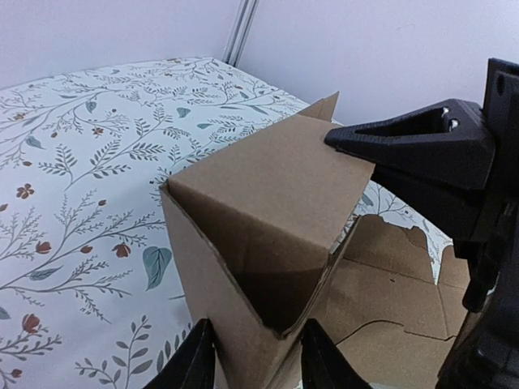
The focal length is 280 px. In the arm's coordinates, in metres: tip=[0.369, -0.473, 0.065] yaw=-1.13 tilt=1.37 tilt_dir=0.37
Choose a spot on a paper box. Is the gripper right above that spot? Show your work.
Paper box: at (268, 202)
Spot straight below the gripper: (258, 333)
Gap right in the image ~ -0.011 m (as if seen from straight overhead; perspective puts the point's pixel right of the landing spot)
Gap up in the image ~ 0.021 m
Image right, in the arm's axes = (cos(yaw), sin(yaw)) = (cos(-1.13), sin(-1.13)) = (0.427, -0.904)
Image up, in the arm's axes = (-sin(yaw), cos(yaw)) = (0.904, 0.427)
Move = gap right * image right + gap up * image up = -0.011 * (0.427, -0.904) + 0.021 * (0.904, 0.427) = (0.014, 0.019) m
Target = tip + move = (0.369, -0.473) + (0.014, 0.019) = (0.383, -0.454) m
Distance to move = sqrt(0.014**2 + 0.019**2) = 0.024 m
Lined up (within 0.02 m)? 0.024 >= 0.02, so no
